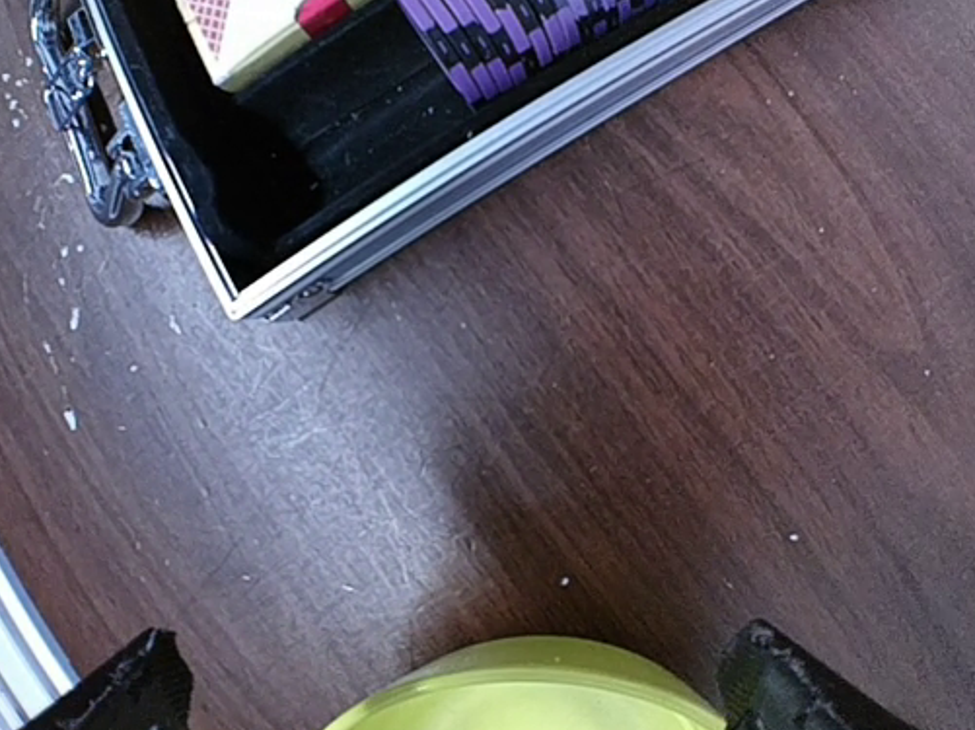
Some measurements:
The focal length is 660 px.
[INFO] Image up/down needed from the gripper axis for the yellow-green bowl located at (516,723): Down
[INFO] depth of the yellow-green bowl located at (516,723): 154 mm
[INFO] end effector lateral offset to the yellow-green bowl located at (516,723): Right: 17 mm
